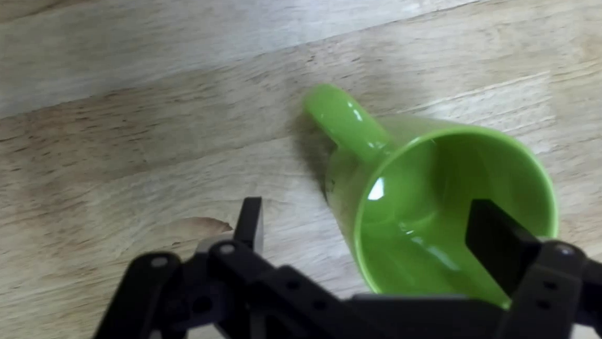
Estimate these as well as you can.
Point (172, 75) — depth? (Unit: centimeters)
22.8
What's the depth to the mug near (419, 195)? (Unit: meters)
0.247
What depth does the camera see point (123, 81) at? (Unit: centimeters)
22.6
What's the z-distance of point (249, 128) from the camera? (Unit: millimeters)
238
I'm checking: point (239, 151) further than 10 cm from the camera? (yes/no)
Yes
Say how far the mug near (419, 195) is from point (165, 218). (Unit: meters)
0.164
